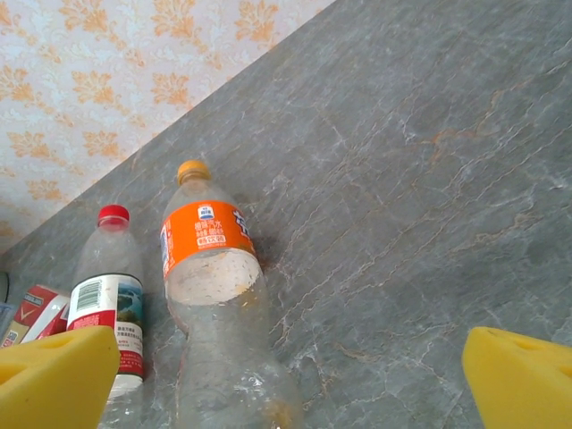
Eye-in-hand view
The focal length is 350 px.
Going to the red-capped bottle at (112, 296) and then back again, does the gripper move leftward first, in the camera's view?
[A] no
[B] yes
B
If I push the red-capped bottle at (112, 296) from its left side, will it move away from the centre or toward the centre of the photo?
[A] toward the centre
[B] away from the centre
A
